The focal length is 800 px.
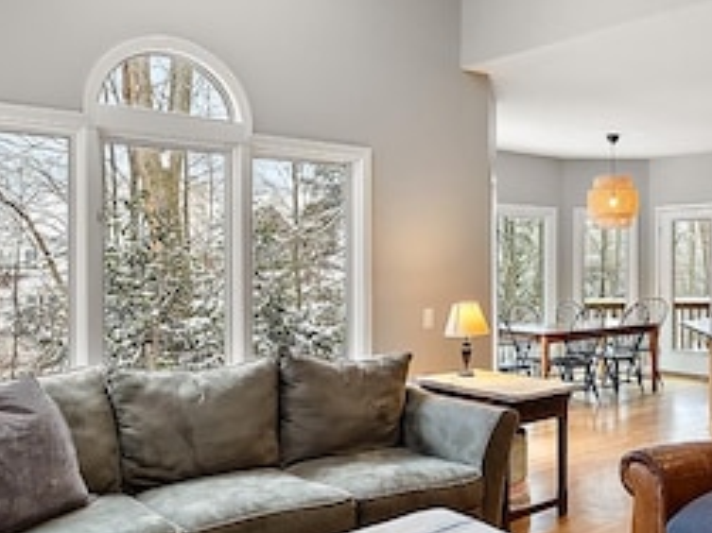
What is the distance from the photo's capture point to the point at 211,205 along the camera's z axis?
4341mm

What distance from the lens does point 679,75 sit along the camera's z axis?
4914 millimetres

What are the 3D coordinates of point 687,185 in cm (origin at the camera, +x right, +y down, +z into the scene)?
(385, -95, 875)

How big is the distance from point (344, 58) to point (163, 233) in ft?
4.57

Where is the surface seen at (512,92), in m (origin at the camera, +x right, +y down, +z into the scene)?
(1.15, -1.27, 5.71)

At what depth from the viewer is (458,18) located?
5.00m

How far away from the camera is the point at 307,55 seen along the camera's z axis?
14.8 ft

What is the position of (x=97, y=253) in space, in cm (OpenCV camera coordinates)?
(-112, -6, 402)

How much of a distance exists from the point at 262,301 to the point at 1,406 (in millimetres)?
1523

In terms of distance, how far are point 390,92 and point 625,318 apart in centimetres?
483

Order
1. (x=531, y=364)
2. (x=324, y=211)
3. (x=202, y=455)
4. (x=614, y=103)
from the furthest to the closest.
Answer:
(x=531, y=364)
(x=614, y=103)
(x=324, y=211)
(x=202, y=455)

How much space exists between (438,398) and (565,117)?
355 cm

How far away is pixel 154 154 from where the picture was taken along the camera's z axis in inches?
165

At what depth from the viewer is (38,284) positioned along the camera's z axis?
13.0 ft

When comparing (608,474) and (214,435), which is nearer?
(214,435)

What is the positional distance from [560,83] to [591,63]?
2.00 feet

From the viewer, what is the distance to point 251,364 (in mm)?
3906

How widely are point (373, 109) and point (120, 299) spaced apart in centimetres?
171

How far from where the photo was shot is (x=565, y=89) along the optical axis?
5.52 metres

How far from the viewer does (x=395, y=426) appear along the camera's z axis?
4.08 m

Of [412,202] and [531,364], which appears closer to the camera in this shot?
[412,202]

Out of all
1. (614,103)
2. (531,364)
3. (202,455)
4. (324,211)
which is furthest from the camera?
(531,364)
